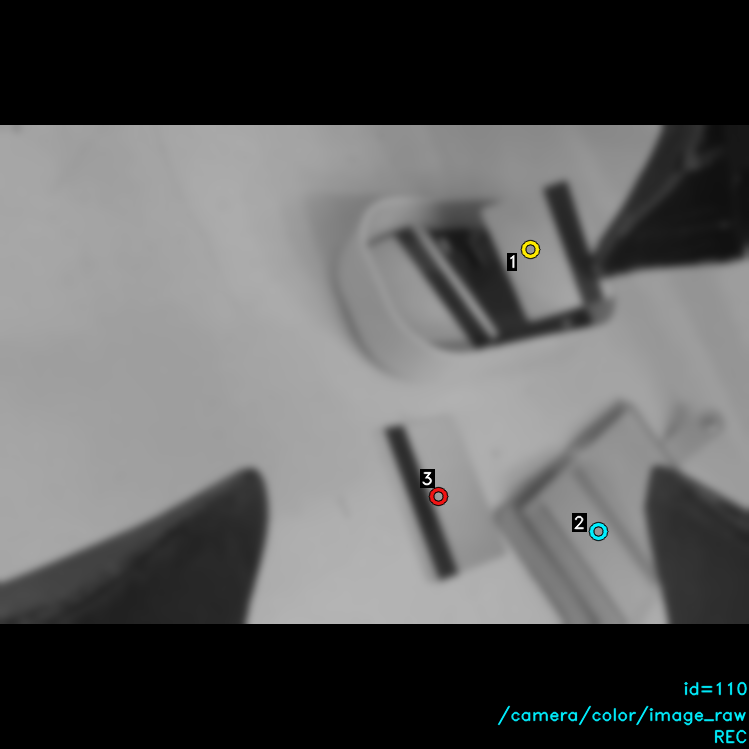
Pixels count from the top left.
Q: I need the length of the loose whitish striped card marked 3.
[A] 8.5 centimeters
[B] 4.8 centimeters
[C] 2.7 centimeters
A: [A] 8.5 centimeters
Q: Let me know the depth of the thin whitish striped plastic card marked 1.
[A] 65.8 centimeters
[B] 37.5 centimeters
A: [B] 37.5 centimeters
